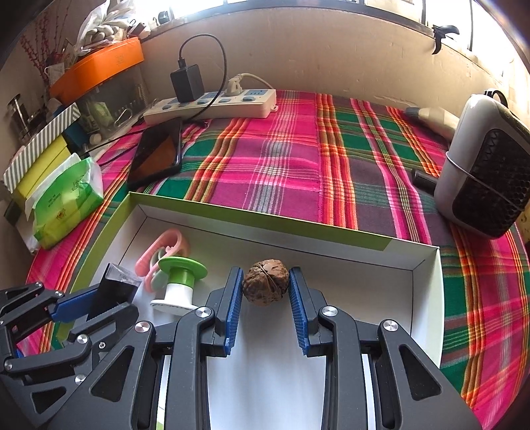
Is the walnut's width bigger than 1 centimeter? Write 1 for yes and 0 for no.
1
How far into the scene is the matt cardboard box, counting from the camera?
About 9.0 centimeters.
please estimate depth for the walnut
About 10.5 centimeters.
